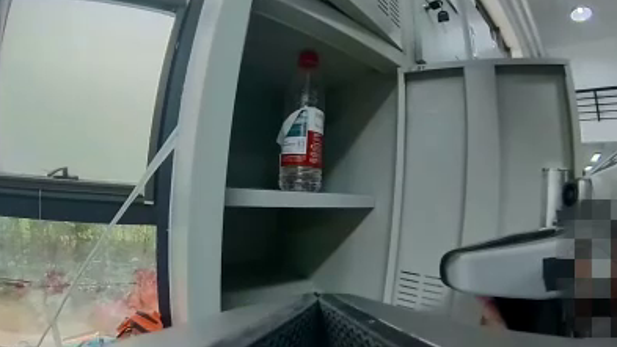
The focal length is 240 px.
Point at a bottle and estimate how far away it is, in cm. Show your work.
Location: (300, 175)
Edge pixels: (285, 120), (323, 121)
Size in pixels = √((323 − 285)² + (121 − 120)²) = 38 px
True size ≈ 5.5 cm
Distance from the camera = focal length × true size / size in pixels = 240 × 5.5 / 38 = 34.7 cm
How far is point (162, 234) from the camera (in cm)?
71.0
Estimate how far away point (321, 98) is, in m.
0.350
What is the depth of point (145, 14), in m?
0.703
